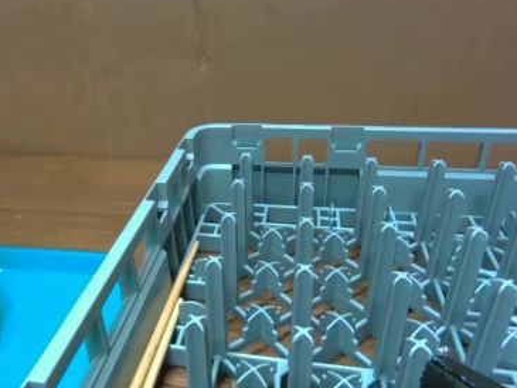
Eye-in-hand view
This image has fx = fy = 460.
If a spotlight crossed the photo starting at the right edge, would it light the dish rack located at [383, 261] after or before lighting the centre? before
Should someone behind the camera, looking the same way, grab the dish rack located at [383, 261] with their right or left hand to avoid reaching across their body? right
